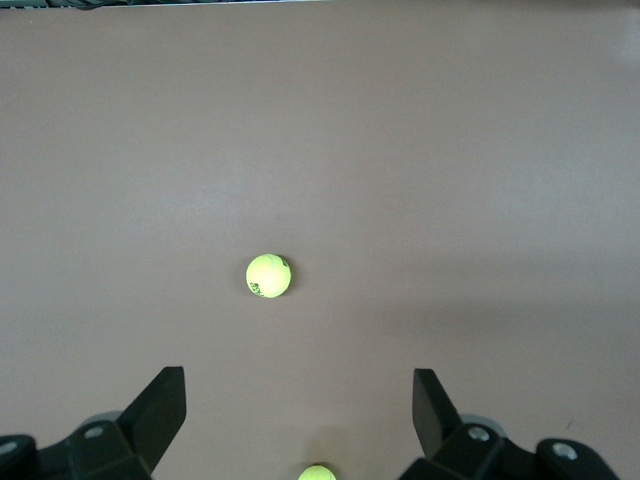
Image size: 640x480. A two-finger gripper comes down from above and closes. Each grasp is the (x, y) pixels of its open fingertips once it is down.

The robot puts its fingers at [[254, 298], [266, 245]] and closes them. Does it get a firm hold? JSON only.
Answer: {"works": true}

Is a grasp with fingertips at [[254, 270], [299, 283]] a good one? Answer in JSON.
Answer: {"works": false, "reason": "finger_hits_object"}

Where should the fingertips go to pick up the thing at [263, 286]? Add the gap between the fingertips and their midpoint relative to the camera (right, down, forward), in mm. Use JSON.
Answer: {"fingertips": [[253, 252], [287, 297]], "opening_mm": 87, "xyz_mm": [-83, 48, 612]}

